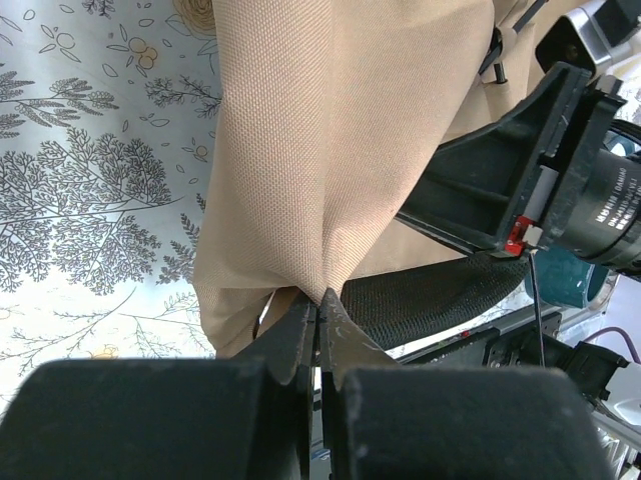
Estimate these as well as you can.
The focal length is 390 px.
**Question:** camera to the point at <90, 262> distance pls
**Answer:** about 25.2 centimetres

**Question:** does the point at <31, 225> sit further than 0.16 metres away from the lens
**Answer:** yes

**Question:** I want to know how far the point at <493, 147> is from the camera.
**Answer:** about 20.7 centimetres

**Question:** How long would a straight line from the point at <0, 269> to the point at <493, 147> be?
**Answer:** about 28.9 centimetres

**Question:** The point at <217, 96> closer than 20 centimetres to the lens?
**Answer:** no

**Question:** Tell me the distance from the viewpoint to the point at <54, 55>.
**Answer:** about 21.3 centimetres

